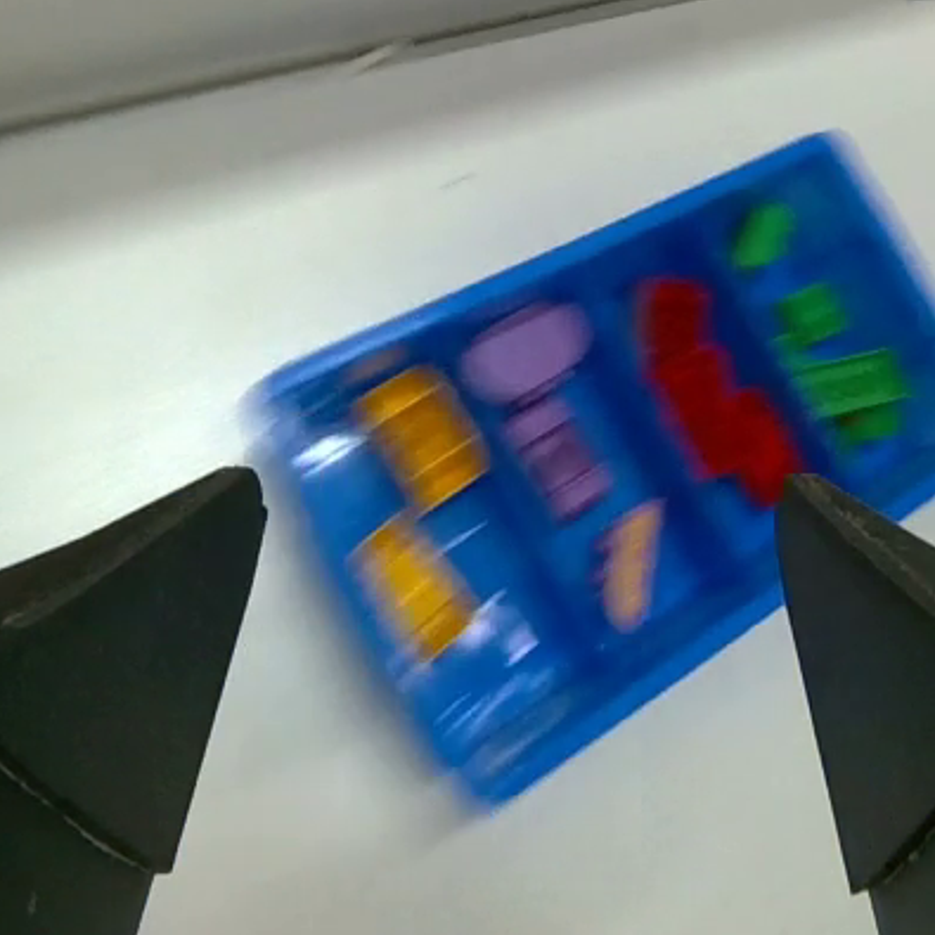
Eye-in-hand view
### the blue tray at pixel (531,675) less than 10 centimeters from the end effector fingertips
no

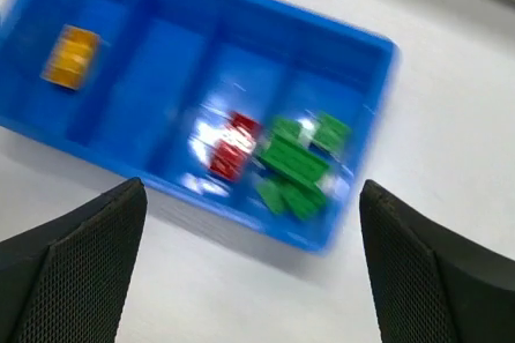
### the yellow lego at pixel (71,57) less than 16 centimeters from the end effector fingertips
no

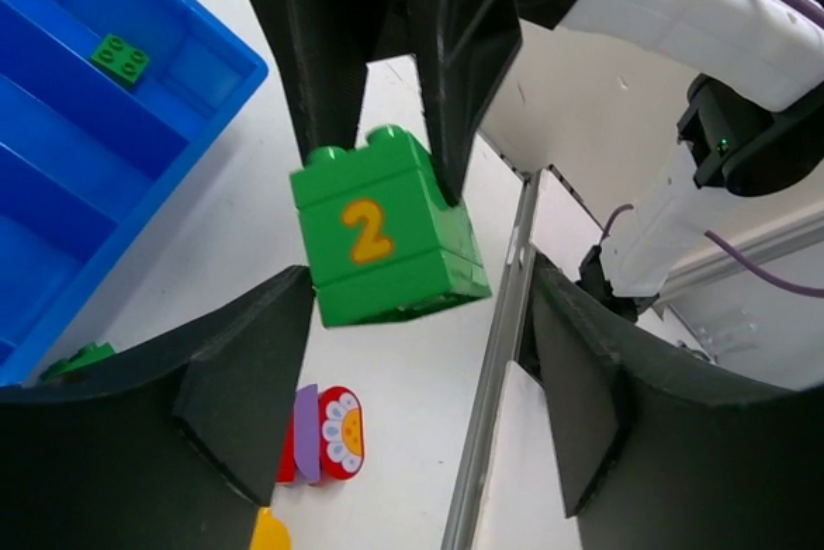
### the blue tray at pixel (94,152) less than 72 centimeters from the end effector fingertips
yes

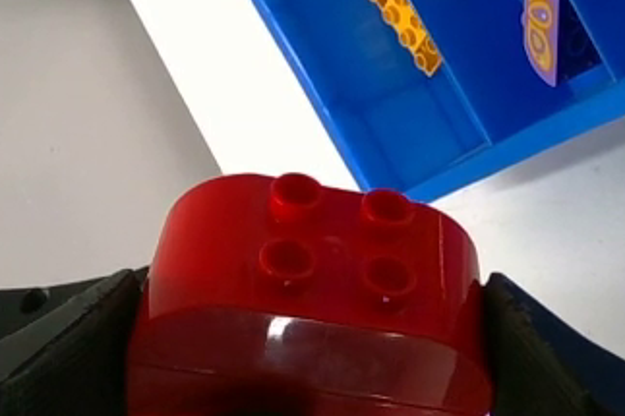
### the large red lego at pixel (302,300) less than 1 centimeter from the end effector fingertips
no

